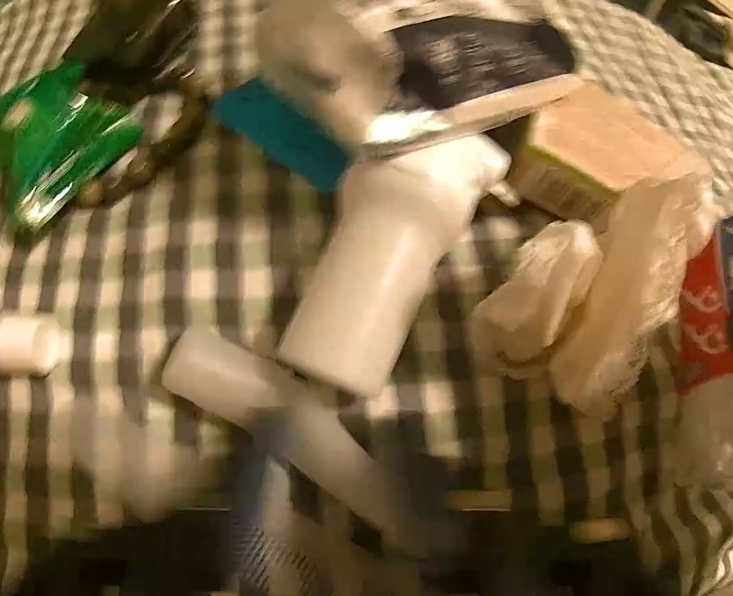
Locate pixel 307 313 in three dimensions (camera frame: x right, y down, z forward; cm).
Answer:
(-1.7, 0.4, 11.8)

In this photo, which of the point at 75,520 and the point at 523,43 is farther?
the point at 523,43

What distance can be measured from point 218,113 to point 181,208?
4.6cm

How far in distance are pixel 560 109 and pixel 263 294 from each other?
0.441ft

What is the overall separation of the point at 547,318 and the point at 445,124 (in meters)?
0.06

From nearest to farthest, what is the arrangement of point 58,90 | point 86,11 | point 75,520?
point 75,520, point 58,90, point 86,11

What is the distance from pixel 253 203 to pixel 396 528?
0.12m

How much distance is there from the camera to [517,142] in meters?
0.14

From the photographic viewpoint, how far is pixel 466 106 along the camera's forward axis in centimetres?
11.4

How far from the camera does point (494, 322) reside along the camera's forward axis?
0.11 m

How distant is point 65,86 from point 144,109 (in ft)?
0.14

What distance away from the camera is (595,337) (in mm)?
100

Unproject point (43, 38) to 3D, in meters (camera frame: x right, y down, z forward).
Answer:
(-0.201, -0.172, 0.167)

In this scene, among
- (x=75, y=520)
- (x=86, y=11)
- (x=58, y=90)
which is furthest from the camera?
(x=86, y=11)

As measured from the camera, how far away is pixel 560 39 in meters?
0.13

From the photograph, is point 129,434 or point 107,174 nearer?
point 129,434

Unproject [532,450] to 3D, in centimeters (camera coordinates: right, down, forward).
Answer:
(5.5, 4.9, 12.3)

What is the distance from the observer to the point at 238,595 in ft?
0.31

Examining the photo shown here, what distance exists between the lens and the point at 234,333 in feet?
0.41

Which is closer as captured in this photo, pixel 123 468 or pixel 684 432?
pixel 123 468

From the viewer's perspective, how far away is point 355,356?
0.11m

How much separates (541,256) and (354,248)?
0.168 feet

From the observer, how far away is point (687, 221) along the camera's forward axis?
0.308 ft
